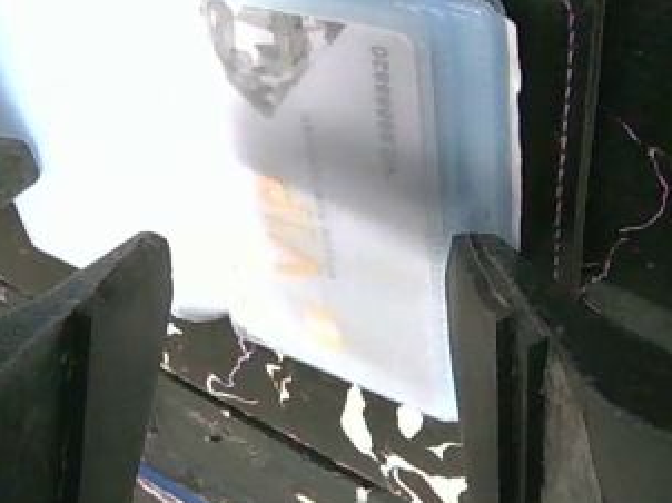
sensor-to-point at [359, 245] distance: 16.4 cm.
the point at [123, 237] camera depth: 21.3 cm.
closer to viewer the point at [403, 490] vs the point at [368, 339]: The point at [368, 339].
